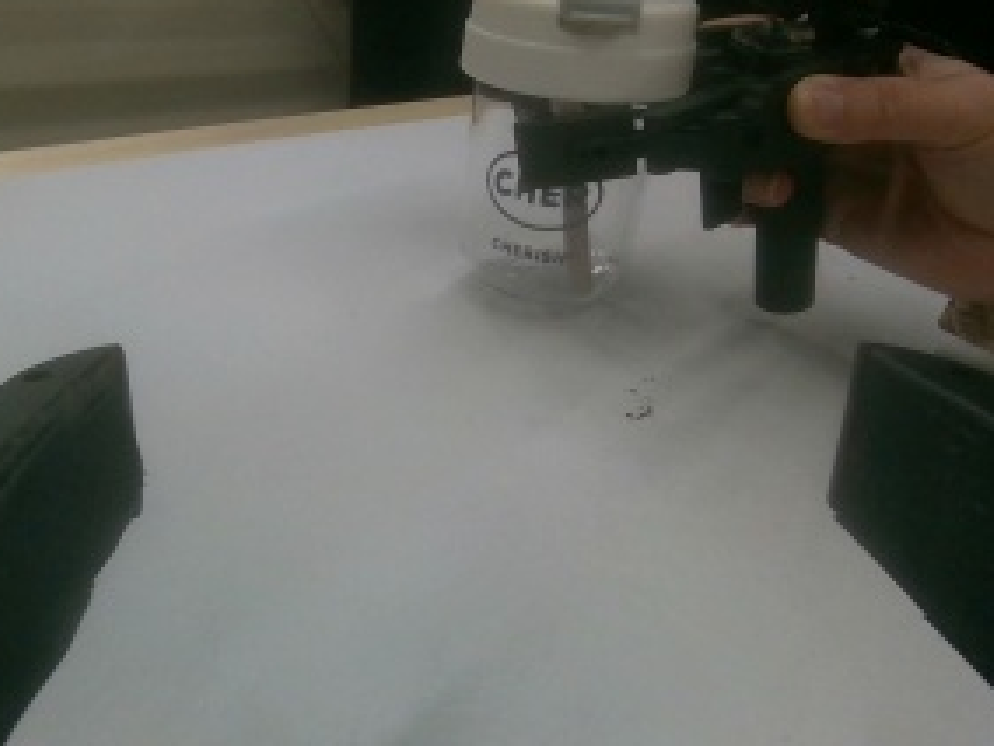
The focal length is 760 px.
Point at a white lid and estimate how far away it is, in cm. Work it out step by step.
Pixel: (572, 40)
Opposite edges: (467, 31), (694, 50)
Apparent size = sqrt((694 - 467)**2 + (50 - 31)**2) = 228 px
Physical size ~ 7.8 cm
Depth = focal length * physical size / apparent size = 760 * 7.8 / 228 = 26.0 cm
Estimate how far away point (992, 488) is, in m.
0.072
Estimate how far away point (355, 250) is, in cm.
35.6
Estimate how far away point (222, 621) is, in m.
0.176
